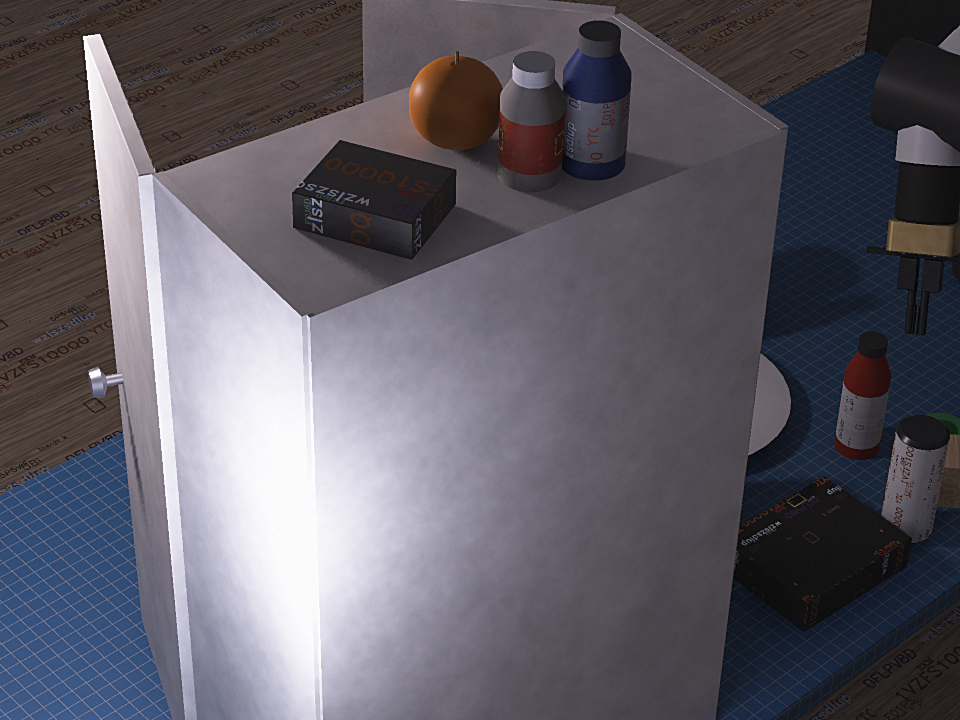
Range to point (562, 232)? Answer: 1.62m
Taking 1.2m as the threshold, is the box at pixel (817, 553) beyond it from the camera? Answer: Yes
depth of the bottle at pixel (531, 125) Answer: 1.60m
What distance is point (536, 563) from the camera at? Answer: 1.81m
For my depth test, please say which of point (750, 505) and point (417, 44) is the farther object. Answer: Point (750, 505)
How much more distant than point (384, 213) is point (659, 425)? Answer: 0.26m
